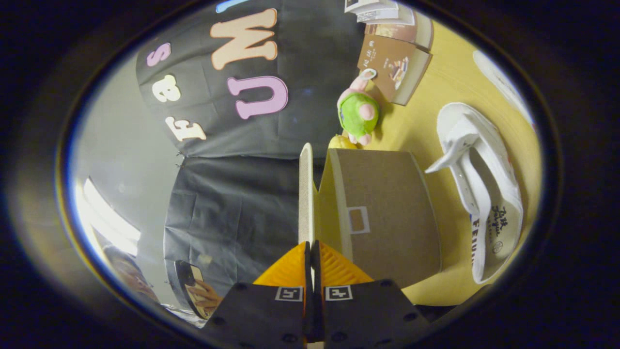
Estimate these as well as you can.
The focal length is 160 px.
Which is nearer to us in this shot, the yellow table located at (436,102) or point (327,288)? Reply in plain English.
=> Point (327,288), by the look of it.
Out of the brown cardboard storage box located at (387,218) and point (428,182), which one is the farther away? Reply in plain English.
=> Point (428,182) is more distant.
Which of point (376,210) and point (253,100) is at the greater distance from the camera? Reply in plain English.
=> That's point (253,100).
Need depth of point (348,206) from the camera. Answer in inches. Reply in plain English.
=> It's roughly 7.6 inches from the lens.
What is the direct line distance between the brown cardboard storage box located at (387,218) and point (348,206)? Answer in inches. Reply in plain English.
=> The distance is about 2.3 inches.
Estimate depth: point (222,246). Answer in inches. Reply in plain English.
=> Looks like 28.9 inches.
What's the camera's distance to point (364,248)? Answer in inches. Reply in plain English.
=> Roughly 6.4 inches from the viewpoint.
